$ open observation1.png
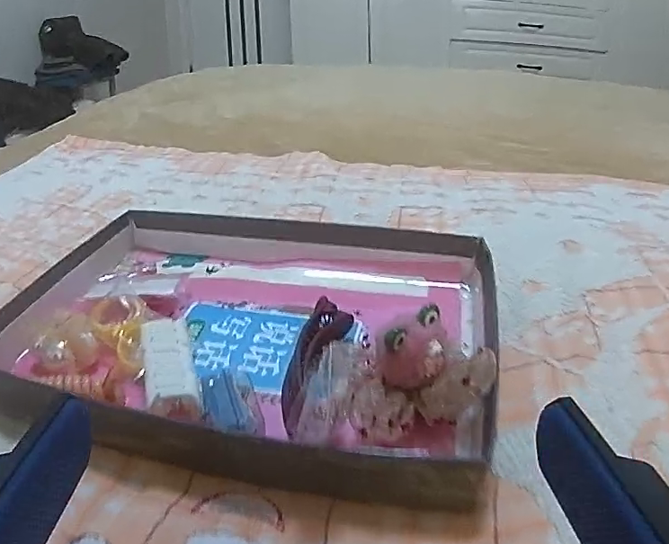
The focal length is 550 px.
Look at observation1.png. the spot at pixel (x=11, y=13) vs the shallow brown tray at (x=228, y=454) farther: the spot at pixel (x=11, y=13)
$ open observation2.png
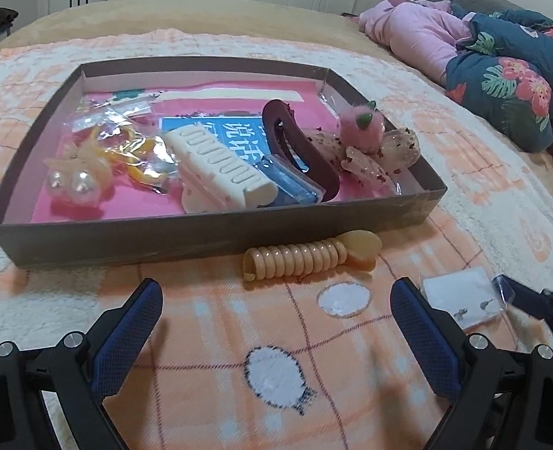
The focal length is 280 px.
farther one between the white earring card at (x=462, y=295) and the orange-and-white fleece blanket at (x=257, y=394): the white earring card
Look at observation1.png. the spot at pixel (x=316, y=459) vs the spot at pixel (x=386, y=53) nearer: the spot at pixel (x=316, y=459)
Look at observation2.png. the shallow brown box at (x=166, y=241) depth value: 0.131 m
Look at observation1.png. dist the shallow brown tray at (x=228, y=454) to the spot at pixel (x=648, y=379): 0.252 m
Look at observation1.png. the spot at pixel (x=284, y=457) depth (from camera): 0.233 m
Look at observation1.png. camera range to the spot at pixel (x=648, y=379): 0.301 m
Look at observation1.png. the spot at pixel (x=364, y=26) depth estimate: 2.543 m
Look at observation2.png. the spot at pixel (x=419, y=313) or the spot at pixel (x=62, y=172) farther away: the spot at pixel (x=62, y=172)
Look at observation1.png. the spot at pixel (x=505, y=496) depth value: 0.239 m
